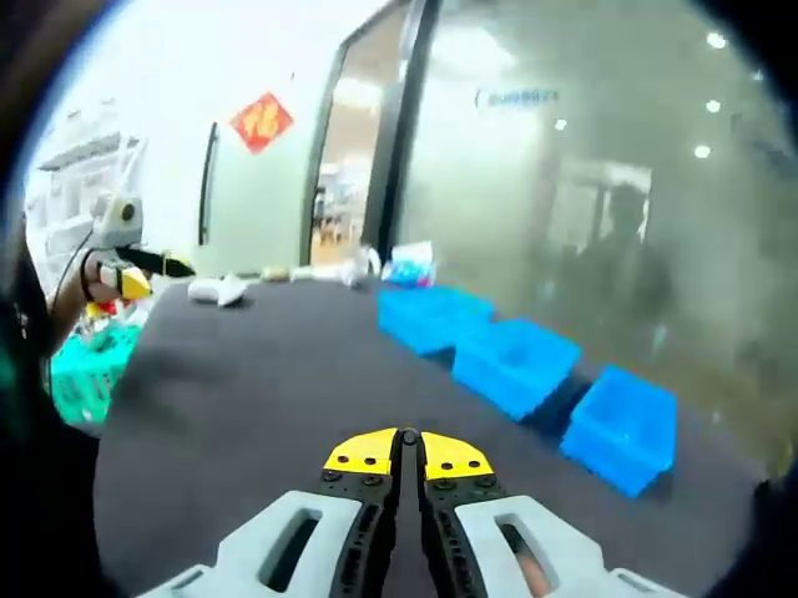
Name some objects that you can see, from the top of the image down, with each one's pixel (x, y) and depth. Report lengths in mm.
- red diamond paper decoration: [259, 123]; 1130 mm
- blue plastic bin: [429, 320]; 350 mm
- blue plastic bin: [516, 365]; 375 mm

